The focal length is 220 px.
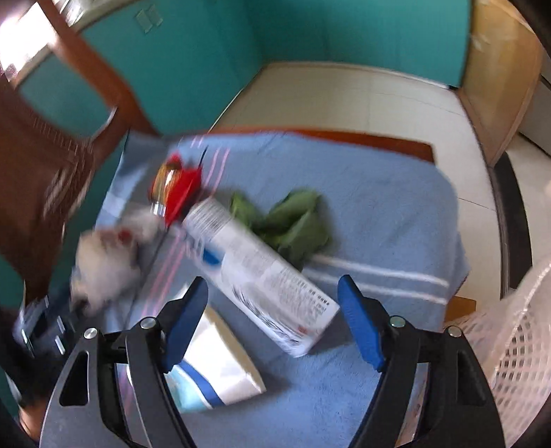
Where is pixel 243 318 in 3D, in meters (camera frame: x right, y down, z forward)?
(-0.024, 0.070, 0.150)

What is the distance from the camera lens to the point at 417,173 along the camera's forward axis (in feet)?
0.528

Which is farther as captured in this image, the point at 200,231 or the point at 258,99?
the point at 258,99

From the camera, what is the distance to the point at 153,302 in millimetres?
174

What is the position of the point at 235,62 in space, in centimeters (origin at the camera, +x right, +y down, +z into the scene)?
(-20.8, -84.9, 89.6)

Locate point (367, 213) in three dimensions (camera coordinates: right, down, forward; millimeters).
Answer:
(71, -8, 158)

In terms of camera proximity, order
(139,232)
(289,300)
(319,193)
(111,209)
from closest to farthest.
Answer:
(289,300) → (319,193) → (139,232) → (111,209)

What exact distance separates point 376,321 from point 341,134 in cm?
19.6

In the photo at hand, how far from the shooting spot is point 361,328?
80 mm

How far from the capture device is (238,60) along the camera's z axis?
0.910m

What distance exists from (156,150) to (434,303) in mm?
361

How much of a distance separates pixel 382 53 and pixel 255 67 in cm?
76.7

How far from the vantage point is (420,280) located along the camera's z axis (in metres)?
0.125

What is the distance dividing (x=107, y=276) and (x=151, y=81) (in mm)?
718

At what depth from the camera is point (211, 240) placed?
0.457 feet

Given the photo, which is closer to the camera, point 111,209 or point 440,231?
point 440,231

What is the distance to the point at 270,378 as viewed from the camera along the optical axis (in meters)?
0.124

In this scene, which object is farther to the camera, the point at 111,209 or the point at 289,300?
the point at 111,209

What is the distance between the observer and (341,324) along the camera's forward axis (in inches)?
5.13

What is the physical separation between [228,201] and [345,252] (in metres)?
0.113

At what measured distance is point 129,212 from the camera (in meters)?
0.240

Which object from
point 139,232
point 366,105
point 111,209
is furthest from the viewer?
point 366,105

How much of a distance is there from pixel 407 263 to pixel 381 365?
9.9 cm
